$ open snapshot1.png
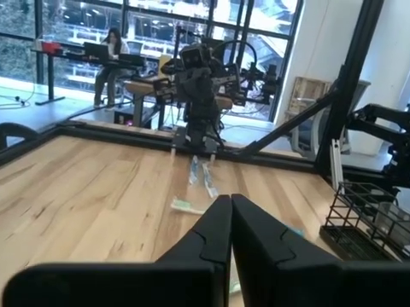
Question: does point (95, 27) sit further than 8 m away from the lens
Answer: no

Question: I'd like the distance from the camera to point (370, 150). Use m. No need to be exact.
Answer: 4.3 m

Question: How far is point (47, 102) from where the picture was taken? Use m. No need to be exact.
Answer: 4.3 m

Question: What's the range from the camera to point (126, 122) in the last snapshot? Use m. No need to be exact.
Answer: 2.6 m

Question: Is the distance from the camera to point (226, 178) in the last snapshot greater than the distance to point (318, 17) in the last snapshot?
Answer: no

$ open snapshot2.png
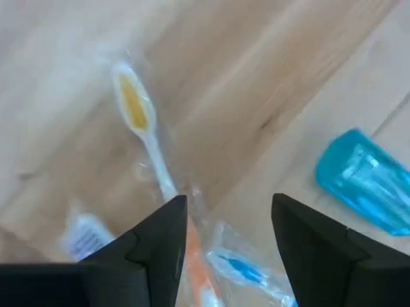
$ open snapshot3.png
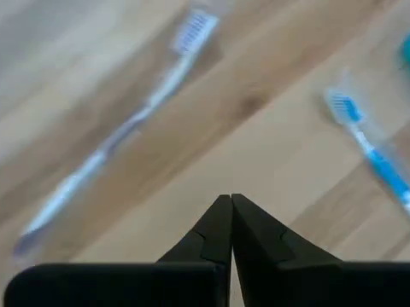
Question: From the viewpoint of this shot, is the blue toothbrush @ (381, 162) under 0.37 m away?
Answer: yes

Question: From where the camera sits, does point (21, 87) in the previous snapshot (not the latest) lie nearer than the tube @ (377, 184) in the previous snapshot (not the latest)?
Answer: yes

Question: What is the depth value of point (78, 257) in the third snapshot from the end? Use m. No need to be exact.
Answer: 0.3 m

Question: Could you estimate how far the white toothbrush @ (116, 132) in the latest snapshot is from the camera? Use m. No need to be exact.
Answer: 0.2 m

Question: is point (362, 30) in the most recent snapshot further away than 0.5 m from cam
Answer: no

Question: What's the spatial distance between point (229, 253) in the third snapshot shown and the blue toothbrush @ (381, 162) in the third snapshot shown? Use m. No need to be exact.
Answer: 0.2 m

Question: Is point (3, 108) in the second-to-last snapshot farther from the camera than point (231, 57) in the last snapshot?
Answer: no

